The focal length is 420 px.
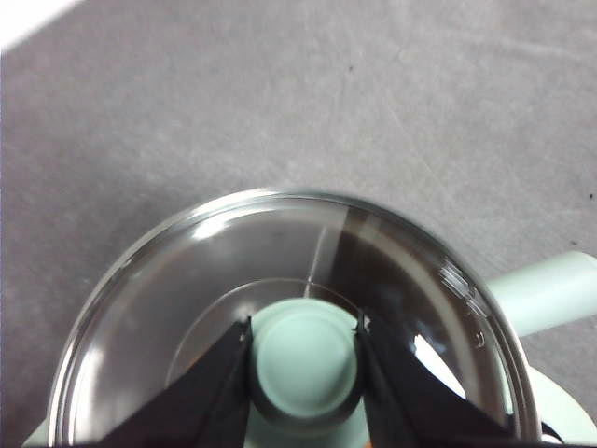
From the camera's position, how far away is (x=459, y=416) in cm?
7.2

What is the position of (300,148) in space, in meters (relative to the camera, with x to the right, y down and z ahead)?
(-0.004, -0.067, 0.373)

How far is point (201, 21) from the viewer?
1.449 feet

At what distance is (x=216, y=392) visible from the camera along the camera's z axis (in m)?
0.08

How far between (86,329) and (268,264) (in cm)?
7.6

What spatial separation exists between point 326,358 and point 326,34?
40.8 cm

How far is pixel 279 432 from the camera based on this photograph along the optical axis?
0.340 ft

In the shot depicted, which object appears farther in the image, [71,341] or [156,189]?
[156,189]

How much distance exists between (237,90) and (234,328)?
13.07 inches

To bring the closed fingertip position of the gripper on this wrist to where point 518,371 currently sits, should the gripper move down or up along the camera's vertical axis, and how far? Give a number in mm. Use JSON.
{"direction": "down", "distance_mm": 24}

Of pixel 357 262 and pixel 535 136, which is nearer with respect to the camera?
pixel 357 262

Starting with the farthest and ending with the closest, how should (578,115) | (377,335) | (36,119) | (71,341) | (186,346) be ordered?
(578,115) > (36,119) > (186,346) > (71,341) > (377,335)

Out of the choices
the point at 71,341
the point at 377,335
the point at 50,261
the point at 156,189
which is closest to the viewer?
the point at 377,335

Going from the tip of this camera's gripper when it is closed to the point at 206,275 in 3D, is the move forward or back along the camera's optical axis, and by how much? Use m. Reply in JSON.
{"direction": "forward", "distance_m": 0.060}

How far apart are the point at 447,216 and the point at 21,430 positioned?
334 millimetres

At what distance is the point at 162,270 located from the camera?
17.3 centimetres

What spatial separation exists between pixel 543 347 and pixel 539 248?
0.08 metres

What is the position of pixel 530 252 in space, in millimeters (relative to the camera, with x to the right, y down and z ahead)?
(177, 22, 336)

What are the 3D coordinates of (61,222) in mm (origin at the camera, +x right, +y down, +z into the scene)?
(-189, -1, 330)

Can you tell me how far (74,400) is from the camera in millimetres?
146

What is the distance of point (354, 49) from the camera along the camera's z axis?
1.418ft

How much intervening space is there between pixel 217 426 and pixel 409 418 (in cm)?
3.8

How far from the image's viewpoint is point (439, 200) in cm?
35.5

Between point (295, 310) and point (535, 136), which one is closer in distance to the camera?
point (295, 310)

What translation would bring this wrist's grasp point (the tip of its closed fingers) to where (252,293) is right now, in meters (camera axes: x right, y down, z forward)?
(-0.025, 0.002, 0.069)

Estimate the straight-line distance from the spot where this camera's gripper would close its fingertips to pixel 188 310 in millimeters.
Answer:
77

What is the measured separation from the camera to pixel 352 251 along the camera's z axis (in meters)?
0.20
